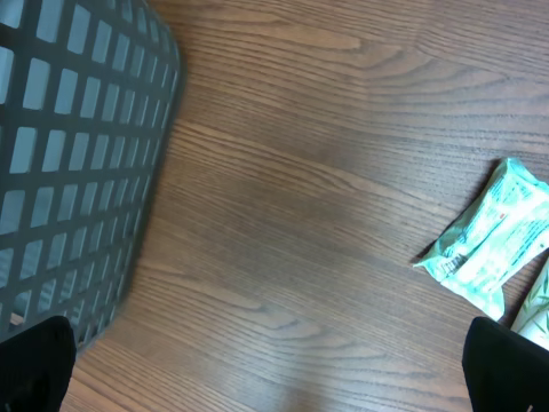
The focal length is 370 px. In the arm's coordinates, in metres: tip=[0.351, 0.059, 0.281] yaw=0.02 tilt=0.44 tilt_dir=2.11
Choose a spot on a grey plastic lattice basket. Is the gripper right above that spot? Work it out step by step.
Grey plastic lattice basket: pixel (40, 86)
Going straight down, the gripper lands at: (325, 218)
Gap right in the image ≈ -0.139 m
Gap up in the image ≈ 0.089 m
Image right, in the arm's axes = (cos(yaw), sin(yaw)) = (cos(0.02), sin(0.02)) = (1.000, 0.020)
Image up, in the arm's axes = (-sin(yaw), cos(yaw)) = (-0.020, 1.000)
Move = gap right × image right + gap up × image up = -0.139 × (1.000, 0.020) + 0.089 × (-0.020, 1.000) = (-0.141, 0.086) m
Target = tip + move = (0.351, 0.059) + (-0.141, 0.086) = (0.210, 0.145) m
Length of the move = √((-0.141)² + 0.086²) = 0.165 m
Lined up (within 0.02 m)? 0.165 ≥ 0.02, so no
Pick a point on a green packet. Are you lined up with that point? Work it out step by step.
Green packet: pixel (520, 215)
Going straight down, the gripper lands at: (325, 218)
Gap right in the image ≈ 0.164 m
Gap up in the image ≈ 0.011 m
Image right, in the arm's axes = (cos(yaw), sin(yaw)) = (cos(0.02), sin(0.02)) = (1.000, 0.020)
Image up, in the arm's axes = (-sin(yaw), cos(yaw)) = (-0.020, 1.000)
Move = gap right × image right + gap up × image up = 0.164 × (1.000, 0.020) + 0.011 × (-0.020, 1.000) = (0.164, 0.014) m
Target = tip + move = (0.351, 0.059) + (0.164, 0.014) = (0.515, 0.073) m
Length of the move = √(0.164² + 0.014²) = 0.165 m
Lined up (within 0.02 m)? 0.165 ≥ 0.02, so no
